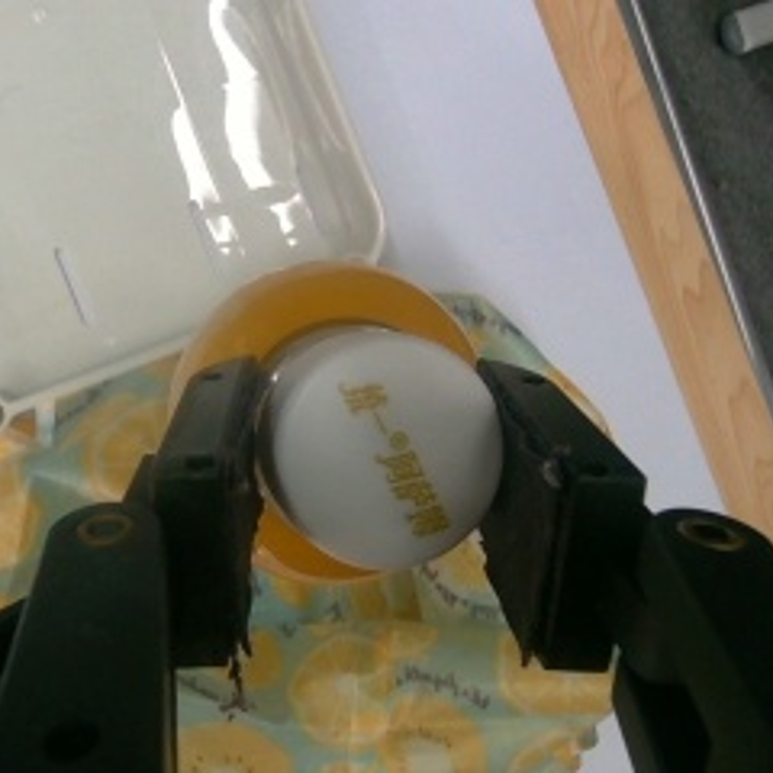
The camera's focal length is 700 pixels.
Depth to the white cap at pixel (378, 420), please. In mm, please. Its depth is about 90 mm.
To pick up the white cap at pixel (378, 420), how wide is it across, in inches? 1.2 in
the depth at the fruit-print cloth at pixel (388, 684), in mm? The camera is 270 mm from the fruit-print cloth at pixel (388, 684).
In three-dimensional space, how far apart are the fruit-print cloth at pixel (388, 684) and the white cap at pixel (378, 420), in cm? It comes to 21.2 cm.
